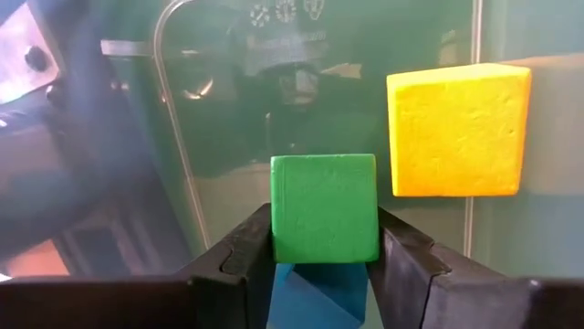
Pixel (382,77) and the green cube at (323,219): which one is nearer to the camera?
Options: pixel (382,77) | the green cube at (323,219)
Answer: the green cube at (323,219)
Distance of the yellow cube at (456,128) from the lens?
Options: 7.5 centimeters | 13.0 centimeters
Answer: 7.5 centimeters
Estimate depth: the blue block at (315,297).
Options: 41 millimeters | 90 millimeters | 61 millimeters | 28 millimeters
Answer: 90 millimeters
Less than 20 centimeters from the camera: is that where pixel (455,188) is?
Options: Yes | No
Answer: Yes
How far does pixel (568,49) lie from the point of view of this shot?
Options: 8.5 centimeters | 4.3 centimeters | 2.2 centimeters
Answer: 8.5 centimeters
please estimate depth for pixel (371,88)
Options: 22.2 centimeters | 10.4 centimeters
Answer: 10.4 centimeters
